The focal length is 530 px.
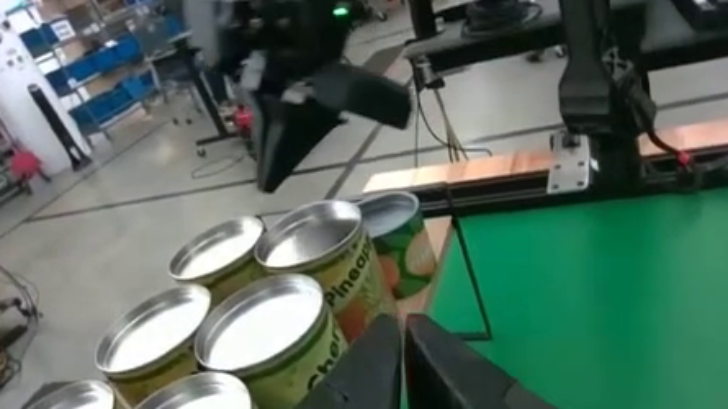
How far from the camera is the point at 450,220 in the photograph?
18.62 inches

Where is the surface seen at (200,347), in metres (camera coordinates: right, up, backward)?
(-0.079, -0.069, -0.250)

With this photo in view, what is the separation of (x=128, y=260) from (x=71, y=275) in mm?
436

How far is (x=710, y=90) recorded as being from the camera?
2.686 meters

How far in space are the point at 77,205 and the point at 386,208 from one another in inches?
188.59

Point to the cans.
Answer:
(264,329)

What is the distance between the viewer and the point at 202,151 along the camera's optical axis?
456.6 cm

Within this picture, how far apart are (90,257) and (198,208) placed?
76.0 cm

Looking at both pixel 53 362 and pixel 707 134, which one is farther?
pixel 53 362

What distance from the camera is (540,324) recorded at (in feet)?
1.721

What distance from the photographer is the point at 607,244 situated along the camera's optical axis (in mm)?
596

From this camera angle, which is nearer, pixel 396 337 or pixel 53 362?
pixel 396 337

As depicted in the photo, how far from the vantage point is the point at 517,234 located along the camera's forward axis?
0.668 metres

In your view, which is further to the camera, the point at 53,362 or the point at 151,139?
the point at 151,139

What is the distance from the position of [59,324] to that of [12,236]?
83.23 inches

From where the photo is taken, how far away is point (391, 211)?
388 mm

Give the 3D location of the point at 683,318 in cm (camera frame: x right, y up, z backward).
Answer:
(28.8, -10.3, -47.4)

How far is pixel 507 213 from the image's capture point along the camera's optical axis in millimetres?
720
